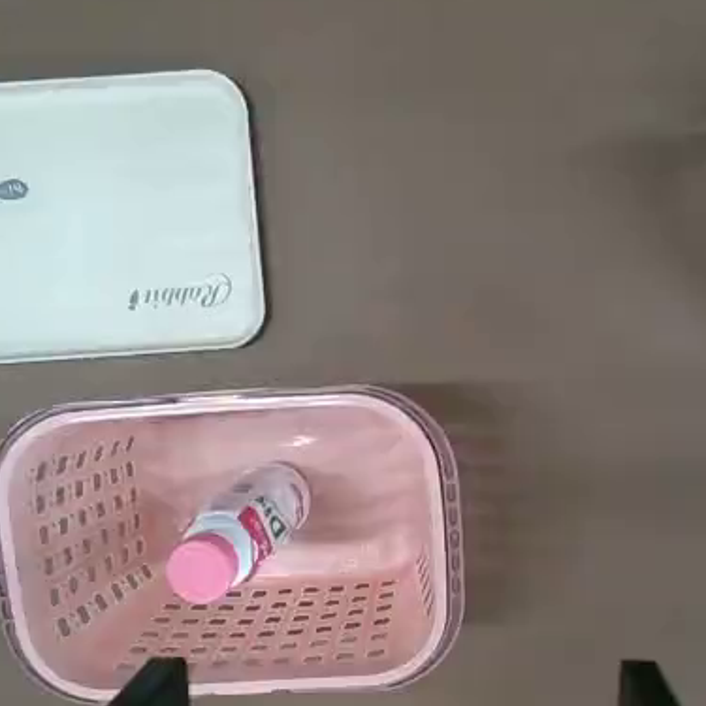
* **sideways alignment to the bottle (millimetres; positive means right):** -128
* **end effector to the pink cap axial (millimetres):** 269
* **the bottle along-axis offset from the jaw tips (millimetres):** 321
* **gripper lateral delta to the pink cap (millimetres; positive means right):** -141
